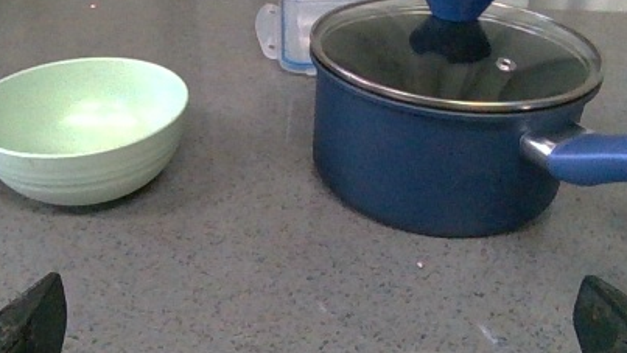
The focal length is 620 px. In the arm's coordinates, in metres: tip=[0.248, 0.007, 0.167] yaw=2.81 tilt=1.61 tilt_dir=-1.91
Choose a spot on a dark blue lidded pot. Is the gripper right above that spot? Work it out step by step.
Dark blue lidded pot: pixel (455, 117)
Where the gripper would land: below the image
Offset right in the image ≈ 0.088 m
Offset up in the image ≈ 0.201 m
Image right, in the arm's axes = (cos(yaw), sin(yaw)) = (cos(2.81), sin(2.81)) = (-0.946, 0.326)
Image up, in the arm's axes = (-sin(yaw), cos(yaw)) = (-0.326, -0.946)
Move = offset right × image right + offset up × image up = 0.088 × (-0.946, 0.326) + 0.201 × (-0.326, -0.946) = (-0.149, -0.161) m
Goal = tip + move = (0.248, 0.007) + (-0.149, -0.161) = (0.099, -0.154) m
Distance to move = √((-0.149)² + (-0.161)²) = 0.219 m
Lined up (within 0.02 m)? 0.219 ≥ 0.02, so no
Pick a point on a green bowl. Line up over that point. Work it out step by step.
Green bowl: pixel (78, 128)
Where the gripper would land: below the image
Offset right in the image ≈ -0.137 m
Offset up in the image ≈ 0.316 m
Image right, in the arm's axes = (cos(yaw), sin(yaw)) = (cos(2.81), sin(2.81)) = (-0.946, 0.326)
Image up, in the arm's axes = (-sin(yaw), cos(yaw)) = (-0.326, -0.946)
Move = offset right × image right + offset up × image up = -0.137 × (-0.946, 0.326) + 0.316 × (-0.326, -0.946) = (0.027, -0.344) m
Goal = tip + move = (0.248, 0.007) + (0.027, -0.344) = (0.275, -0.337) m
Distance to move = √(0.027² + (-0.344)²) = 0.345 m
Lined up before the move (within 0.02 m)? 0.345 ≥ 0.02, so no
